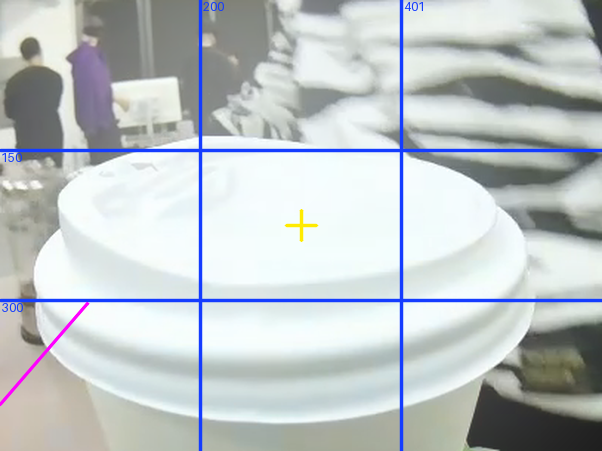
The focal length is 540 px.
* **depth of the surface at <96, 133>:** 3.95 metres
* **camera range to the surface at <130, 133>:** 4.94 metres
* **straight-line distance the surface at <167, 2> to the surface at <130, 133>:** 2.33 metres
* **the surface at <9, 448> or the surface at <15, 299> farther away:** the surface at <15, 299>
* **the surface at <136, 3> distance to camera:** 6.07 metres
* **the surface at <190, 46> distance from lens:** 6.51 metres
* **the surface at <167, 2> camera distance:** 6.23 metres
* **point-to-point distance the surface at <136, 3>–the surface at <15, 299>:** 6.35 metres
